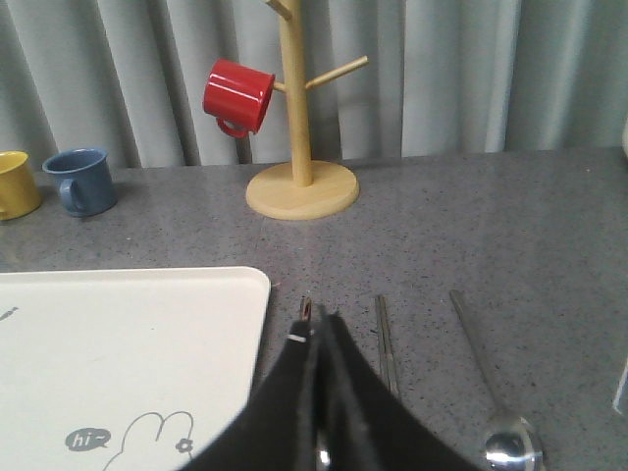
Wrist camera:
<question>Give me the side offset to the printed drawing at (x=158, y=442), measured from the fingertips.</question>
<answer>It comes to 11.0 centimetres left.</answer>
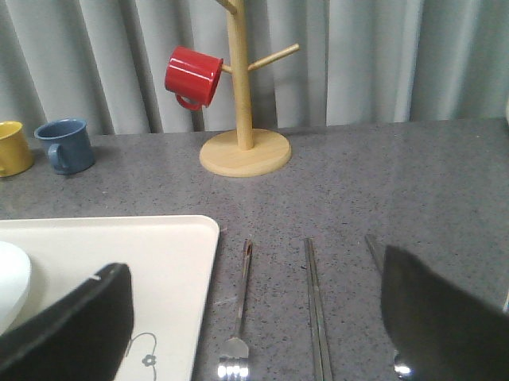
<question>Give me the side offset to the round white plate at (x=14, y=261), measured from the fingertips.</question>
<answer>It comes to 26.4 centimetres left.</answer>
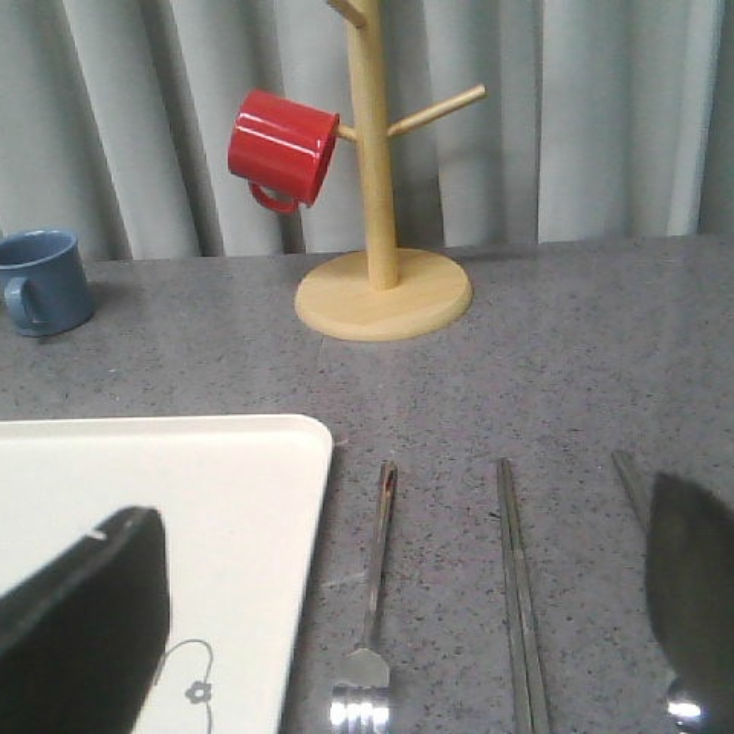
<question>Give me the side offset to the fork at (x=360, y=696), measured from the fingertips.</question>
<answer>It comes to 2.0 centimetres left.</answer>
